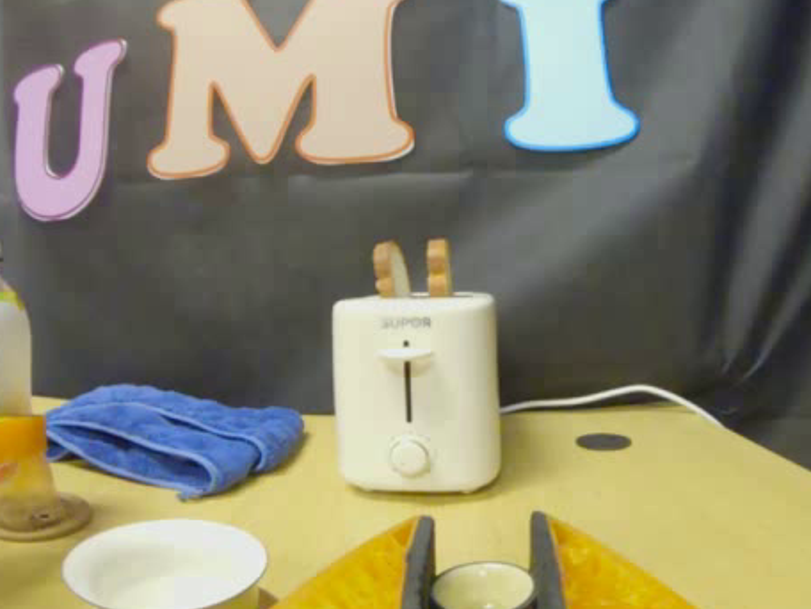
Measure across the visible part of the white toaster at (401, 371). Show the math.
Physical size ≈ 13.1 cm
Edge pixels: (333, 371), (497, 371)
Apparent size = 497 - 333 = 164 px
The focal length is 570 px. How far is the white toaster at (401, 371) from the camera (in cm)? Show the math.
Depth = focal length · physical size / apparent size = 570 · 13.1 / 164 = 45.5 cm
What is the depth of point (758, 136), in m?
0.683
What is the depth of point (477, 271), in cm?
75.1
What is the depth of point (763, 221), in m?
0.682
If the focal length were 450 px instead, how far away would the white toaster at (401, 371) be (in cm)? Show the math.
Depth = focal length · physical size / apparent size = 450 · 13.1 / 164 = 35.9 cm
